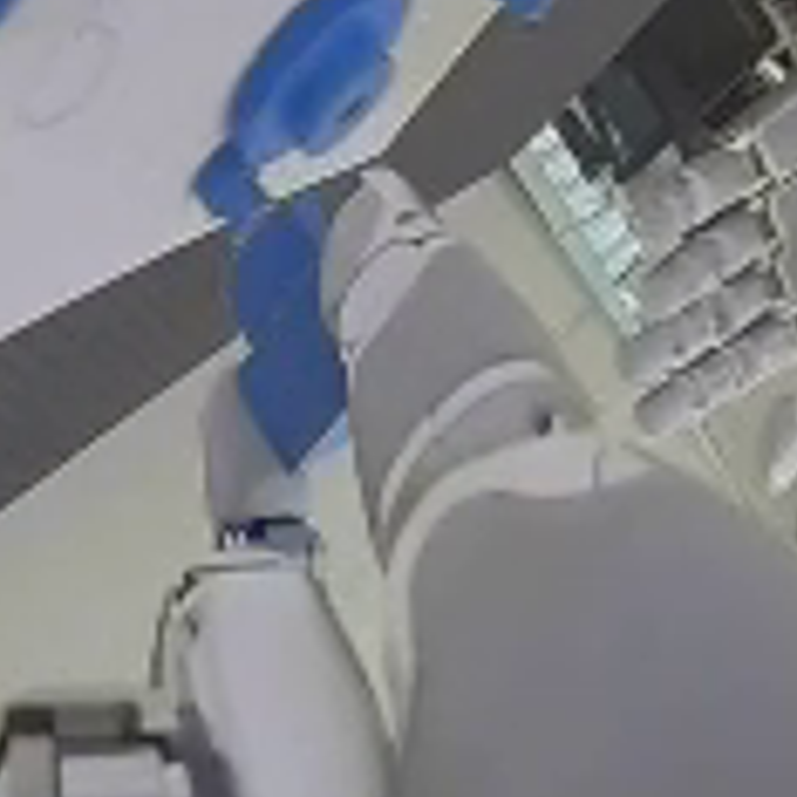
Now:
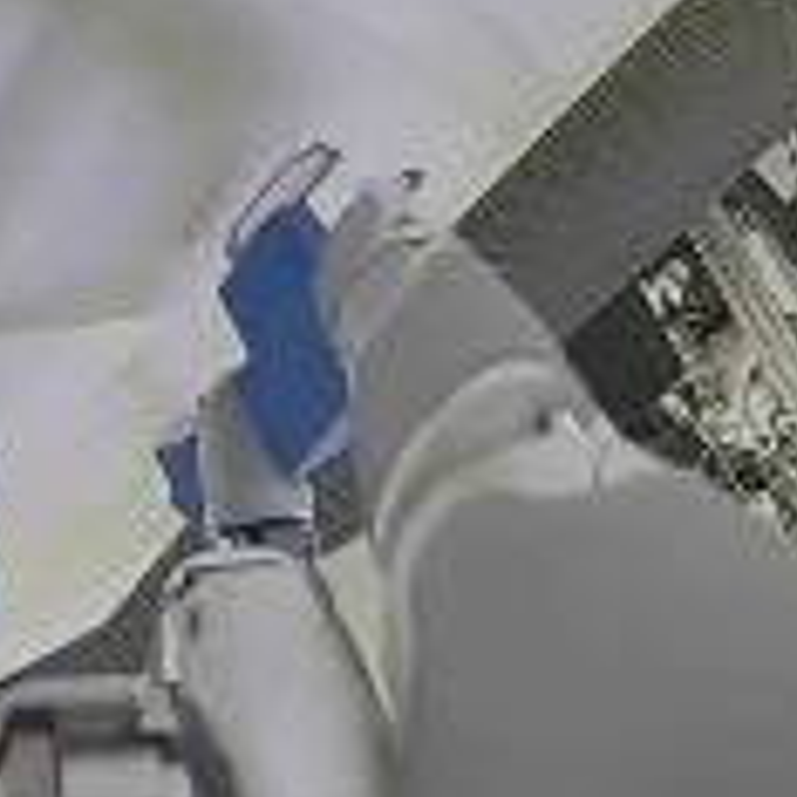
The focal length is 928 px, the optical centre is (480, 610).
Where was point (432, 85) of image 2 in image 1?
out of view
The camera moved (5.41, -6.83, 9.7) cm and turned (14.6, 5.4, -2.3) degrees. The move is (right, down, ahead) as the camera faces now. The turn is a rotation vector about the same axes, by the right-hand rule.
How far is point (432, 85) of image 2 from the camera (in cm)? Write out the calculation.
In image 1: out of view, so can't triangulate
Depth by eye: about 15.9 cm
